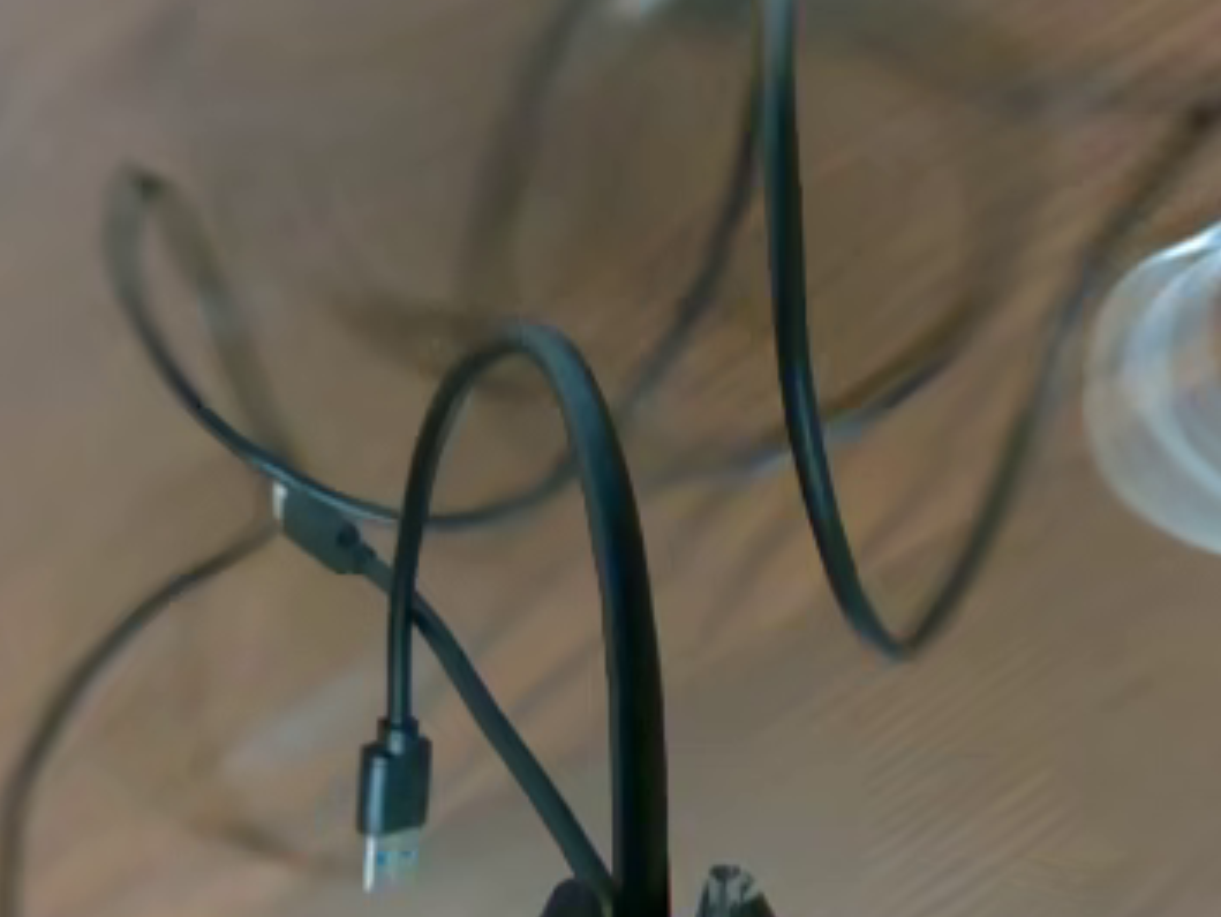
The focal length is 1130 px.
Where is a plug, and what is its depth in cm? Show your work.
Pixel: (399, 756)
Edges: (386, 888), (397, 726)
Span in pixels = √((397 − 386)² + (888 − 726)²) = 162 px
True span ≈ 4.9 cm
Distance from the camera = focal length × true span ÷ span in pixels = 1130 × 4.9 ÷ 162 = 34.2 cm
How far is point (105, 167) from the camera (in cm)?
38.3
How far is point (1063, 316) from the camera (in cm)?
35.4
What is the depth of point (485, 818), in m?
0.34
